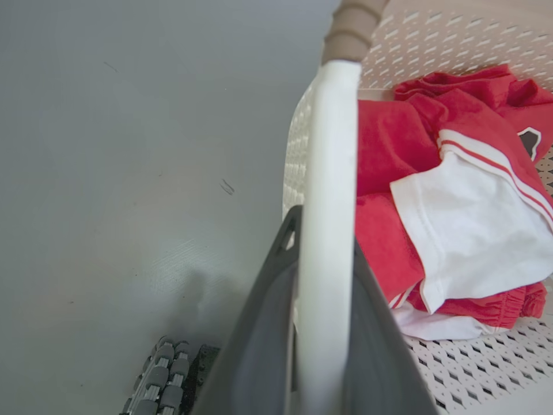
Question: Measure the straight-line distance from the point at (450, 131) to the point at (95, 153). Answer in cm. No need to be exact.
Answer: 30

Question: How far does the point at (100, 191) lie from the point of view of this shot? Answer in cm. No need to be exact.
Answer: 28

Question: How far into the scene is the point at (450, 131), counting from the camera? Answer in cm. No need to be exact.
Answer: 16

